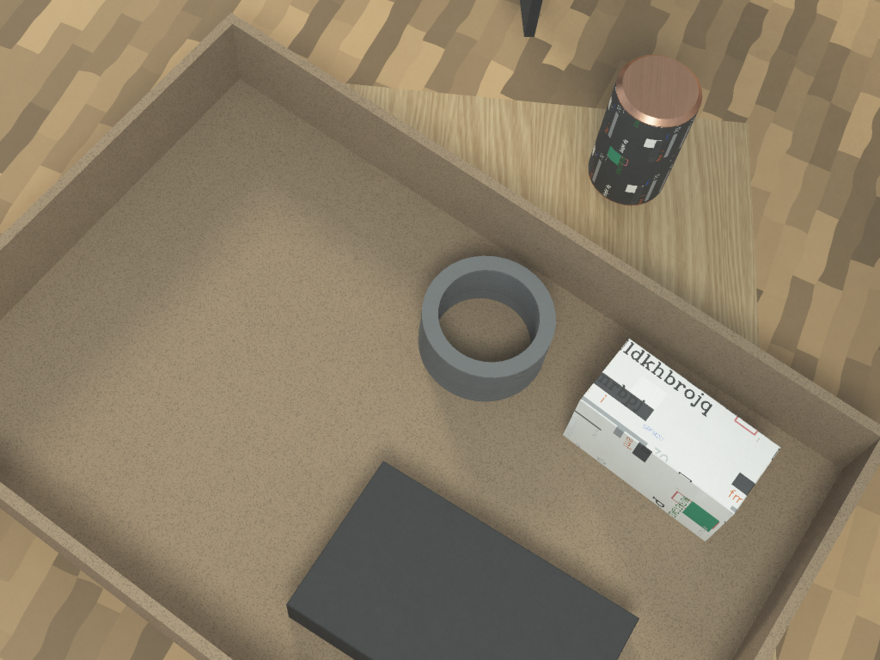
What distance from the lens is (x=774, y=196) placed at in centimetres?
100.9

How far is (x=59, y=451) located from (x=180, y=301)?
0.477ft

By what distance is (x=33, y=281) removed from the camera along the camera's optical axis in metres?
0.915

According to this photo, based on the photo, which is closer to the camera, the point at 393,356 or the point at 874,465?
the point at 874,465

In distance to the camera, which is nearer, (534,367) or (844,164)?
(534,367)

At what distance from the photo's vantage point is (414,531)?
817 millimetres

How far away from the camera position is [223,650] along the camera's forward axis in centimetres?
81.5

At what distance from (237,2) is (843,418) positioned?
0.619 metres

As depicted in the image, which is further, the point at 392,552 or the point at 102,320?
the point at 102,320

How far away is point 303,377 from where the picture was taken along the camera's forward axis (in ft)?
2.966

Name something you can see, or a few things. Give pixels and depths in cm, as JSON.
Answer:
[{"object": "box", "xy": [669, 440], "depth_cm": 82.6}]

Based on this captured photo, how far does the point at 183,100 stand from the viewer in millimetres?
954

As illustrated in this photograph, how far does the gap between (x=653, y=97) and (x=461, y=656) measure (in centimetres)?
42.9

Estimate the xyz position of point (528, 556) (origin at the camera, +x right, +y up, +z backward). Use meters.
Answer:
(0.060, -0.155, -0.815)

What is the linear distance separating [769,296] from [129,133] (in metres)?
0.523

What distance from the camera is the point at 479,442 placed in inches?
35.15

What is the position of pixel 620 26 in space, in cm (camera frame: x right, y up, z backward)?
(16.2, 27.4, -107.3)

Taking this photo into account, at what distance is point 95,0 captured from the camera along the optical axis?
104.2cm
